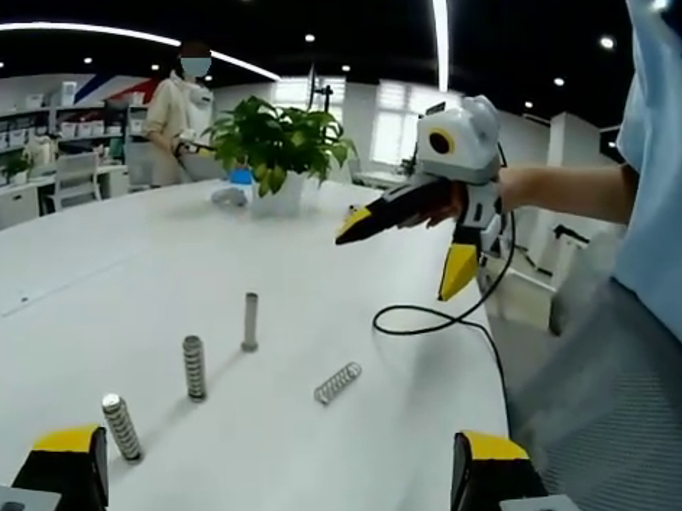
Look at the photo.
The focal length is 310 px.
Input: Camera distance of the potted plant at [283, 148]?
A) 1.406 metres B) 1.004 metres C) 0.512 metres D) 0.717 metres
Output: D
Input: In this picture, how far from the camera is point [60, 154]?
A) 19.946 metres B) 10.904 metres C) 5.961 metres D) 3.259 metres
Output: D
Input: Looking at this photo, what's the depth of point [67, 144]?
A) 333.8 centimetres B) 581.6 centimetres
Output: A
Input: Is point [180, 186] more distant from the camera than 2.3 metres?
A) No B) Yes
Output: A
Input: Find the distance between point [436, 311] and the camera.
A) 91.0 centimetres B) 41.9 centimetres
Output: B
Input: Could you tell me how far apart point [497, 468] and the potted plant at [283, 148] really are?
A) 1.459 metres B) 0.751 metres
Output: B
